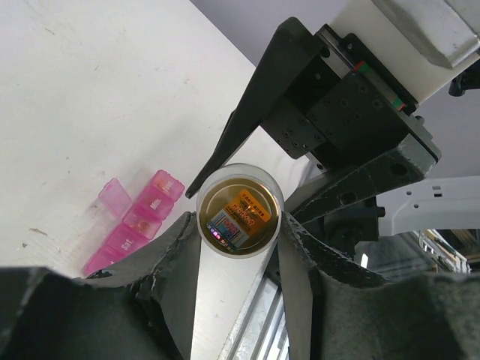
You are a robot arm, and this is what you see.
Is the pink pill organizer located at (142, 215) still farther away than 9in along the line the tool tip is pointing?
no
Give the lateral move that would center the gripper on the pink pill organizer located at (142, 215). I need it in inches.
left 4.3in
